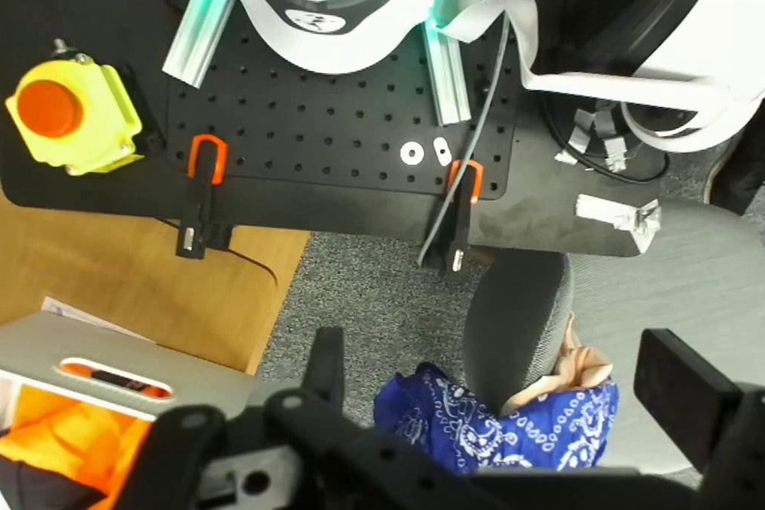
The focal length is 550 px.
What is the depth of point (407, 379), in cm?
65.4
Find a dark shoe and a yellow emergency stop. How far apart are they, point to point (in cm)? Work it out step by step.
Dark shoe: pixel (757, 157), depth ≈ 123.4 cm
Yellow emergency stop: pixel (72, 109), depth ≈ 40.4 cm
Gap in the image plane ≈ 106.9 cm
Depth gap = 123.4 − 40.4 = 83.0 cm
Straight-line distance = √(gap in the image plane² + depth gap²) = √(106.9² + 83.0²) = 135.3 cm
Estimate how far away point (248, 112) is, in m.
0.482
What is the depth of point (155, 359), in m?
0.576
